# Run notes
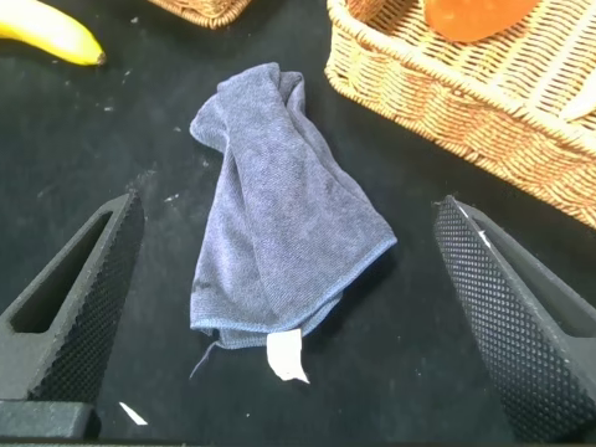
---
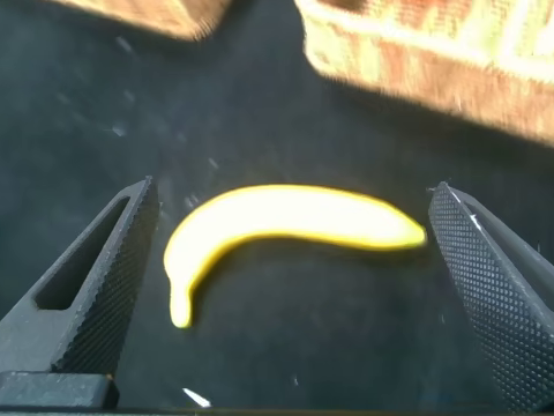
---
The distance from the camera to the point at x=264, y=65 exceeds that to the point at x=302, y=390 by 6.7 centimetres.
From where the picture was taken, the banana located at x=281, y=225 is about 25.7 centimetres away.
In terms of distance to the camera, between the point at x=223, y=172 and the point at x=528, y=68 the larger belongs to the point at x=223, y=172.
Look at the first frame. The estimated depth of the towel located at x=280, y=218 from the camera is 25.2 centimetres.
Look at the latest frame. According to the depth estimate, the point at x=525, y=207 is 25.4 centimetres from the camera.
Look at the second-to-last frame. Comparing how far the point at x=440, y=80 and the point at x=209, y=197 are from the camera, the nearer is the point at x=440, y=80.
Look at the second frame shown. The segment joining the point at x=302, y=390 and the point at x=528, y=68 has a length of 23.8 centimetres.
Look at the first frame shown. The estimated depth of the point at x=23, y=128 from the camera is 31.7 centimetres.
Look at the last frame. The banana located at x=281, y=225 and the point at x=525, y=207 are 16.5 centimetres apart.
